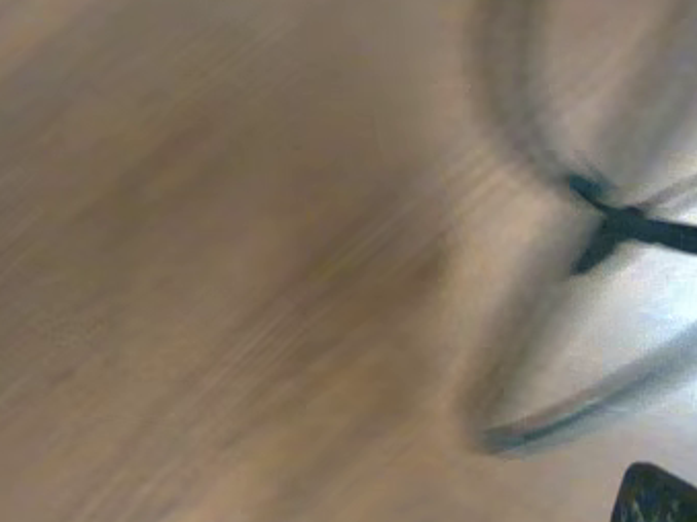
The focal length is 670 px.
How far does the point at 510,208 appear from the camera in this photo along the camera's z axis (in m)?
0.410

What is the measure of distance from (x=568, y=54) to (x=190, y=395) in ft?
1.030

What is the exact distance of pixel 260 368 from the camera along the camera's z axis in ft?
1.282

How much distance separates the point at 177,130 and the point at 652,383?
1.056 ft

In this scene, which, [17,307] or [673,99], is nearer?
[17,307]

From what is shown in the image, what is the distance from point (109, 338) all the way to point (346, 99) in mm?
205

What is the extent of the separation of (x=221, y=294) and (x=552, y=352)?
19.8 cm

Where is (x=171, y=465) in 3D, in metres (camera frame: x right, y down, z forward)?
(-0.103, 0.118, 0.381)

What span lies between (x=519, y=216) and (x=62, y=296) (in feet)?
0.919

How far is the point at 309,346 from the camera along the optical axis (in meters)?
0.394

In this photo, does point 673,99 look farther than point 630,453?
Yes

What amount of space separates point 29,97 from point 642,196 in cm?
38.6

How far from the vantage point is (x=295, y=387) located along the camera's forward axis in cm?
39.0

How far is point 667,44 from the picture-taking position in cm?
43.0

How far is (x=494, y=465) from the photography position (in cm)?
38.7

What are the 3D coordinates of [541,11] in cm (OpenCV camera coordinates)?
(12.2, -15.9, 43.1)

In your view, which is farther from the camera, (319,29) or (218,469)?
(319,29)

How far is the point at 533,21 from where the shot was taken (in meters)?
0.430

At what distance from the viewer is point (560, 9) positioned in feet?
1.417

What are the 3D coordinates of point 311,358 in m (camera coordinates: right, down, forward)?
(-0.022, 0.057, 0.393)

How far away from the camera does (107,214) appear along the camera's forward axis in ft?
1.320
